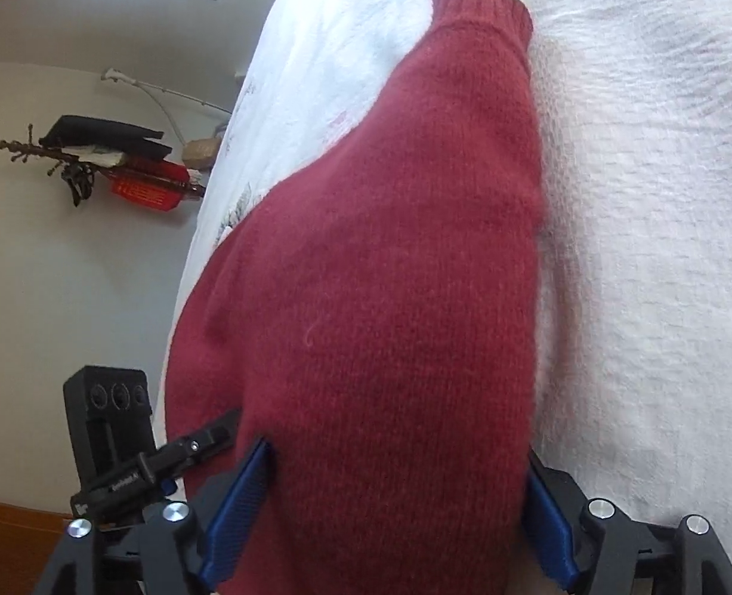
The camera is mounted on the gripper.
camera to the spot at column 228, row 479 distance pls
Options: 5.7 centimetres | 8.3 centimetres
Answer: 8.3 centimetres
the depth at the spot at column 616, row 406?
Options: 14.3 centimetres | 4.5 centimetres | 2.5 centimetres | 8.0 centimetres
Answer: 8.0 centimetres
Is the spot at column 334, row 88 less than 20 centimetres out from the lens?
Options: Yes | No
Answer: No
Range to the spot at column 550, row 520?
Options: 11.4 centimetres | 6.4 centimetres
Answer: 6.4 centimetres
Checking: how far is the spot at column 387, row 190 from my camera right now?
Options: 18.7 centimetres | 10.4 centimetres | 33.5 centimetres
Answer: 10.4 centimetres
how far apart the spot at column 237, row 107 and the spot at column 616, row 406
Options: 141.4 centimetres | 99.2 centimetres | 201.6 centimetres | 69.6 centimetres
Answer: 99.2 centimetres
